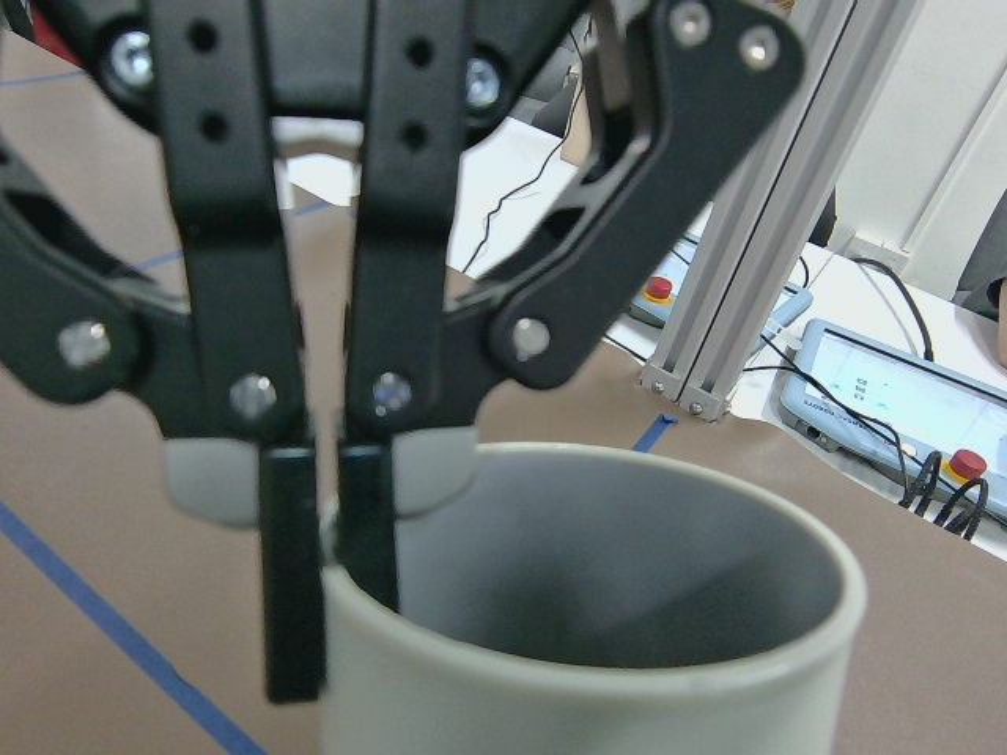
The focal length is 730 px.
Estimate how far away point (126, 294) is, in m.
0.096
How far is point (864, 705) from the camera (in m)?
0.387
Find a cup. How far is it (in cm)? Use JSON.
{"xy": [630, 692], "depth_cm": 8.7}
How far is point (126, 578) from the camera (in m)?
0.364
